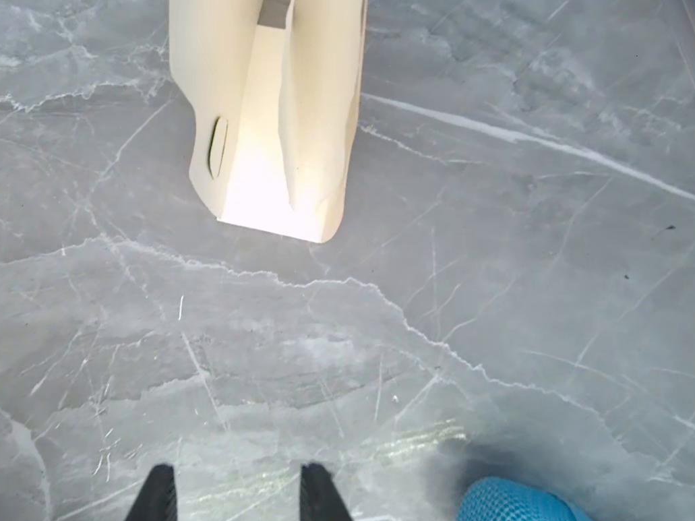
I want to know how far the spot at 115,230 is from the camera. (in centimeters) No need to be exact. 22 cm
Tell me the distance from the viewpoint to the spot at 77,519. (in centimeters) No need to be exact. 22 cm
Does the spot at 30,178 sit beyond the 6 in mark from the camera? Yes
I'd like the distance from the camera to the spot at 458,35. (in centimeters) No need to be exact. 25 cm
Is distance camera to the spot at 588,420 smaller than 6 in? No
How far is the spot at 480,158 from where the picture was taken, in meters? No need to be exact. 0.25 m
